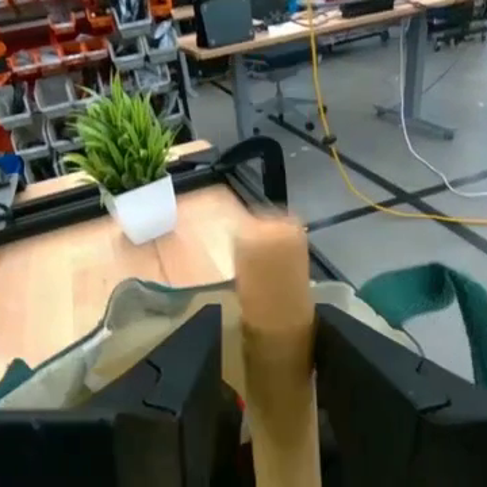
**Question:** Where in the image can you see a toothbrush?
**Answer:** Not in this picture

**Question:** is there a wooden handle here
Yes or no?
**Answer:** Yes

